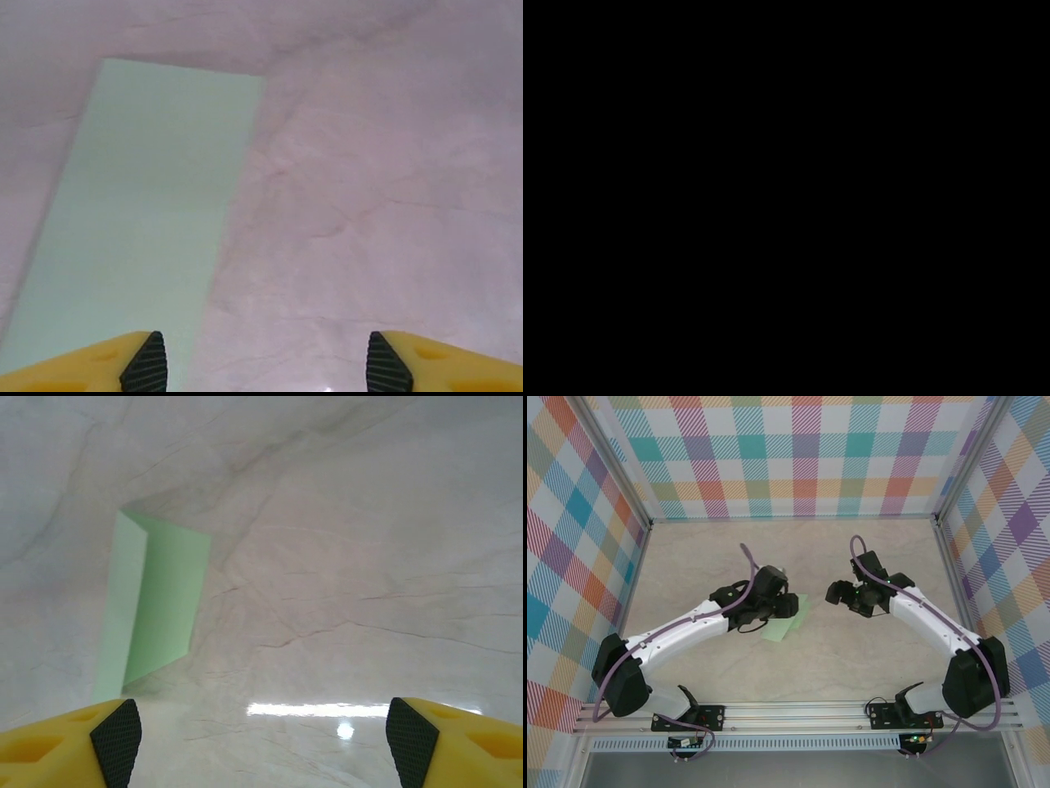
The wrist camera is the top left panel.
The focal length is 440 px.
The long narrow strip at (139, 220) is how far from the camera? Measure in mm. 248 millimetres
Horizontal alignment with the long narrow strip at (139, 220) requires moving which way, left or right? Left
